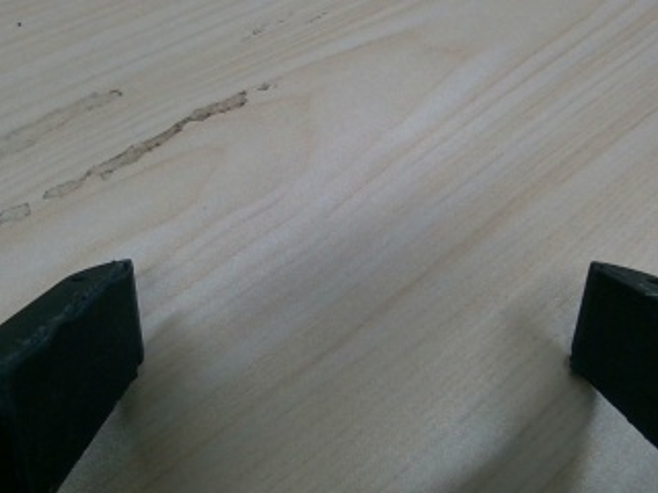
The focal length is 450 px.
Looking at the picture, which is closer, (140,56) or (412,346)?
(412,346)

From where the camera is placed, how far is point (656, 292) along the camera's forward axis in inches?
2.83

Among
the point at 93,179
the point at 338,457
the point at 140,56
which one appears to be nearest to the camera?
the point at 338,457

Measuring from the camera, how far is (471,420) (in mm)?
97

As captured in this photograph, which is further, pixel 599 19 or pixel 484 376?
pixel 599 19

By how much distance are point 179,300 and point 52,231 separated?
0.040 m

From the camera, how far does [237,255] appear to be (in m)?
0.111

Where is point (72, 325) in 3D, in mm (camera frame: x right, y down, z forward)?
(-38, 12, 65)

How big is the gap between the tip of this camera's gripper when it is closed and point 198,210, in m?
0.044

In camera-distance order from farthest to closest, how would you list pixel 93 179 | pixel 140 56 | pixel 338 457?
pixel 140 56
pixel 93 179
pixel 338 457

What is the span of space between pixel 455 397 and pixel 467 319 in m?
0.018

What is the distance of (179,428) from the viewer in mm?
94

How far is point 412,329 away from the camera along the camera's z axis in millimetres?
105

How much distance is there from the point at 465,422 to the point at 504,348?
0.019 metres

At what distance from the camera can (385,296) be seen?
10.8 cm

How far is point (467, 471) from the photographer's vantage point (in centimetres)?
9.2

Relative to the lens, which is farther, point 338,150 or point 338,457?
point 338,150

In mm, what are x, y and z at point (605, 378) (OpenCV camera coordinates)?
(50, 24, 82)

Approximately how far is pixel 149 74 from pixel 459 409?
0.423ft

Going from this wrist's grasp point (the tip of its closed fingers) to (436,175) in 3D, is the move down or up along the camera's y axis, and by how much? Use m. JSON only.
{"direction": "up", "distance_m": 0.027}

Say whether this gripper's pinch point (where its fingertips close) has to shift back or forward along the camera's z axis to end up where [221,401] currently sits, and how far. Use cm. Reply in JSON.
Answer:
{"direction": "back", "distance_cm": 1.7}

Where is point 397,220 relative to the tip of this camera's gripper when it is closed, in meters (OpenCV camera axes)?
(0.011, -0.014, 0.003)

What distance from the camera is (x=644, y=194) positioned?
0.123 metres

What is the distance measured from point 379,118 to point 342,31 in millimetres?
39

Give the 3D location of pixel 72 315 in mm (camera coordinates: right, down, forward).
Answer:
(-38, 10, 65)

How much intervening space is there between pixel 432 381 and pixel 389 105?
80 mm

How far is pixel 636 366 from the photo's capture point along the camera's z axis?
7.5 cm
